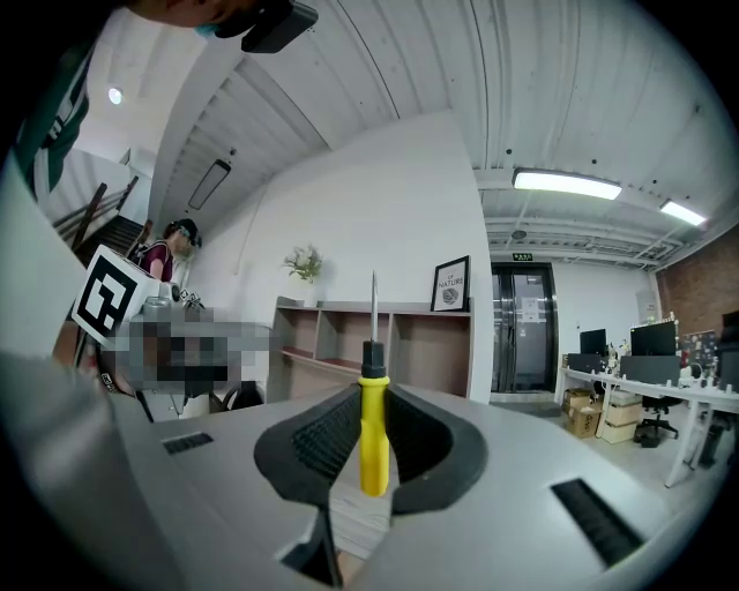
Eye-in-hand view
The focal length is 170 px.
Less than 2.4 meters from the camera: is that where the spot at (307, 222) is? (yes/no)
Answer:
Yes
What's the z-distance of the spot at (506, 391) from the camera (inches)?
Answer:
About 99.6 inches.
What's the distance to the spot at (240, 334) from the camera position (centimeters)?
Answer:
Somewhere near 13.8 centimeters.
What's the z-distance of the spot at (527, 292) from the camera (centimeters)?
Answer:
Somewhere near 274.2 centimeters.
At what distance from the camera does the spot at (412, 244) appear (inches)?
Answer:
It's 30.1 inches away.
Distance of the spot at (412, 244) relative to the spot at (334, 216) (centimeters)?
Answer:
56.3 centimeters
